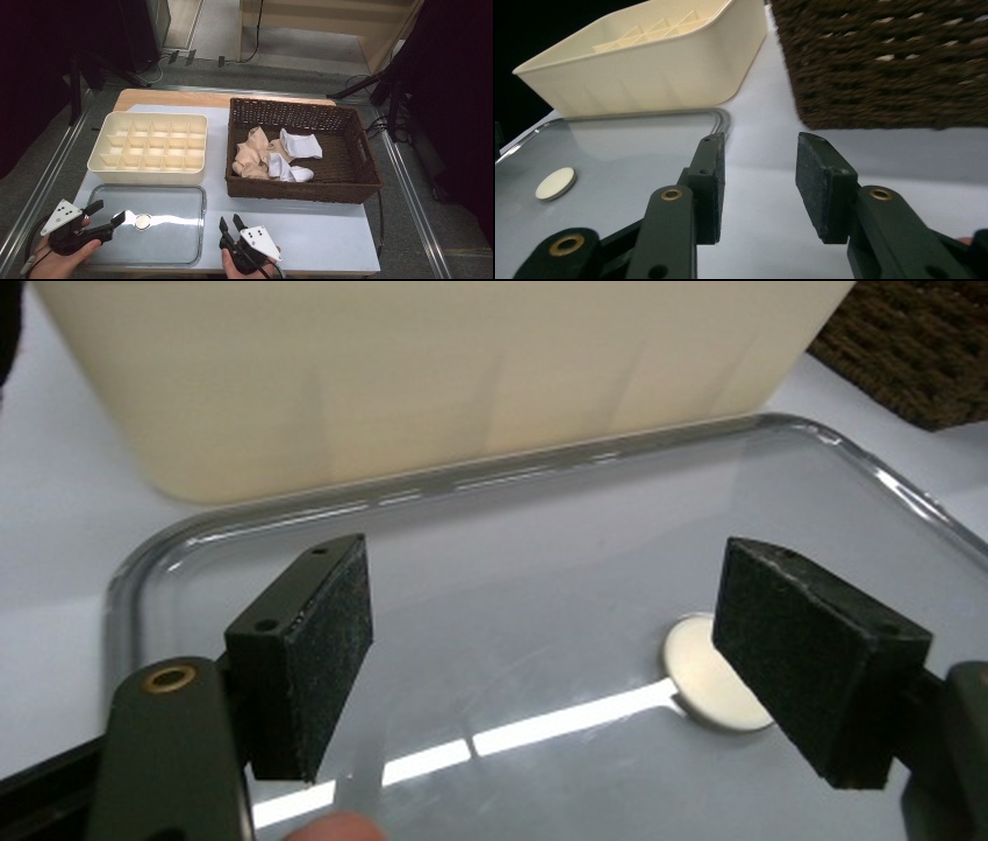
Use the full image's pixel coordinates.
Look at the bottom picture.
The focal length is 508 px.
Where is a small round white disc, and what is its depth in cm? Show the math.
Location: (703, 678)
Opposite edges: (677, 624), (738, 730)
Span in the image = sqrt((738 - 677)^2 + (730 - 624)^2) = 122 px
True span ≈ 3.3 cm
Depth = focal length * true span / span in the image = 508 * 3.3 / 122 = 13.7 cm
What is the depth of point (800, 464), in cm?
22.9
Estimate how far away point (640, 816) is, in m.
0.122
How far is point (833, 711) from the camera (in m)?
0.071
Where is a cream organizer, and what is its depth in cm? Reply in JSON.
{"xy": [446, 377], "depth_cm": 16.0}
